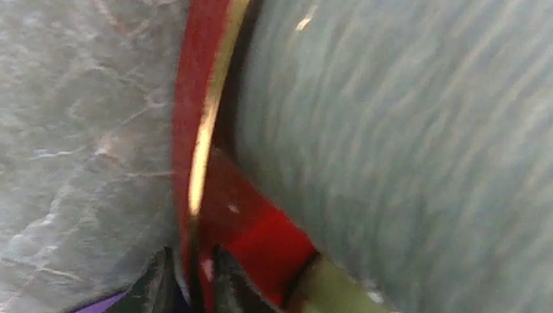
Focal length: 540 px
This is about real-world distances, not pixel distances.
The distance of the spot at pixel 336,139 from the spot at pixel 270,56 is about 1.9 centimeters.
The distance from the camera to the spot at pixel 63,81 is 10.3 centimeters.
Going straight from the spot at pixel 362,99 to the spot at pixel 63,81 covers 5.8 centimeters.
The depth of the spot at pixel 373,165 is 9.3 centimeters.
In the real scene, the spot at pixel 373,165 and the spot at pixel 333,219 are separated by 1.5 centimeters, point to point.
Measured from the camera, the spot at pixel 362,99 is 9.1 centimeters away.
